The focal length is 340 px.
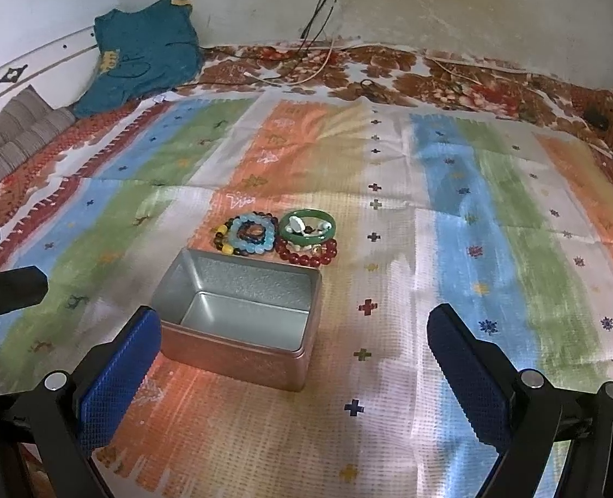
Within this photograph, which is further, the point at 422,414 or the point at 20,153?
the point at 20,153

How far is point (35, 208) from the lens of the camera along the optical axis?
1.504 ft

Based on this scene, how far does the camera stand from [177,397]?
0.863ft

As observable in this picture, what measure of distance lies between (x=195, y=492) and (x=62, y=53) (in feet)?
4.161

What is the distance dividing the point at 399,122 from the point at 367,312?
48.4 centimetres

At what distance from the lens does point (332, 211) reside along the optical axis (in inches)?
17.89

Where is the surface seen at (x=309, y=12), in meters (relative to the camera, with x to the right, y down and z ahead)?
(0.015, -0.773, 0.904)

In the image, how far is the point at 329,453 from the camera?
0.741ft

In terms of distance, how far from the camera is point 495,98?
760mm

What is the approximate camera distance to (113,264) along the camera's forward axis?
14.69 inches

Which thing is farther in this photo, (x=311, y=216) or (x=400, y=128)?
(x=400, y=128)

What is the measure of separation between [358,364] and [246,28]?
3.772 ft

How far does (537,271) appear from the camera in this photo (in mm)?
365

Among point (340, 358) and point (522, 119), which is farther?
point (522, 119)

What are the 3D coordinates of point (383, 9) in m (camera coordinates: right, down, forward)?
(0.251, -0.751, 0.843)

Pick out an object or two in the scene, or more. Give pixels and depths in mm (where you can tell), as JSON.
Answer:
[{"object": "light blue bead bracelet", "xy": [253, 234]}, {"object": "red bead bracelet", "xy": [308, 251]}, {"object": "empty open metal tin", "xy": [241, 308], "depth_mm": 338}]

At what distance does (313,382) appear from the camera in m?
0.280

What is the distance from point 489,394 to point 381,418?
20.1cm
